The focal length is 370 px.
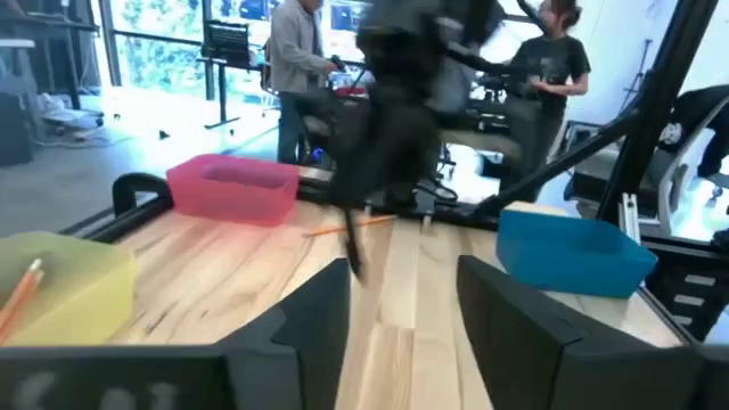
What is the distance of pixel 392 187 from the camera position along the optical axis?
24.0 cm

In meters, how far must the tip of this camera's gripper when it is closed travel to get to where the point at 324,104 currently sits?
0.210

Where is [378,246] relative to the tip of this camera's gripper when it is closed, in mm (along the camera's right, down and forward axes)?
(6, 39, 454)

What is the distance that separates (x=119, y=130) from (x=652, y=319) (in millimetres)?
4267

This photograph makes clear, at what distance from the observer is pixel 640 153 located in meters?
0.573

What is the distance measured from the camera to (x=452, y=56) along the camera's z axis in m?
0.251

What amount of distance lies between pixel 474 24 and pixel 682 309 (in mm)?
679

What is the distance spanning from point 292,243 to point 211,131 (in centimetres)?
390.8

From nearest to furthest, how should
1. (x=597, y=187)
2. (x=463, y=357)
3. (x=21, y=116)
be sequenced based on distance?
(x=463, y=357), (x=597, y=187), (x=21, y=116)

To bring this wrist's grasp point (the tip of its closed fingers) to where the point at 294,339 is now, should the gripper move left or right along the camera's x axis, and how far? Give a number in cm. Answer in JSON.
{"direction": "left", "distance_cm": 2.2}

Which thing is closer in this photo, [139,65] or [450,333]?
[450,333]

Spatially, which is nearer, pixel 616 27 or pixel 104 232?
pixel 104 232

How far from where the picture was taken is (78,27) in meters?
3.518

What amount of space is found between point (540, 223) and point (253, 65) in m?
3.661

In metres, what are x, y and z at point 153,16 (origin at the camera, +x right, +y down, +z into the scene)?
(-2.289, -2.044, 3.882)

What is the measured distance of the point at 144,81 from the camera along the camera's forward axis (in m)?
4.144

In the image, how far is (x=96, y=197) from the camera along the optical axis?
2.328 m

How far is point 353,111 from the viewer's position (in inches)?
10.26

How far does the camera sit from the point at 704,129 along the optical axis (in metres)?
1.704

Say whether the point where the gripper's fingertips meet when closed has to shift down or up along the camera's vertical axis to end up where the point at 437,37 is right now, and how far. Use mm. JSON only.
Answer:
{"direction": "up", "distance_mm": 127}

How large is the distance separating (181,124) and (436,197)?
12.962 ft

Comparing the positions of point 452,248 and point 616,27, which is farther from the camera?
point 616,27

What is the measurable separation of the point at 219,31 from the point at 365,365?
401.3cm

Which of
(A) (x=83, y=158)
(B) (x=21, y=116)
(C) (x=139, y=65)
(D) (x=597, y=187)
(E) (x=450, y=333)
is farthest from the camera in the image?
(C) (x=139, y=65)

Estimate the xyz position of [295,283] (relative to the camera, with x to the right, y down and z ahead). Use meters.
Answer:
(-0.089, 0.091, 0.454)

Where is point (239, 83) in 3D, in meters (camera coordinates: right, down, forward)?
(-1.418, -1.379, 4.053)

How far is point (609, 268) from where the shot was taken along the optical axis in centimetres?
47.9
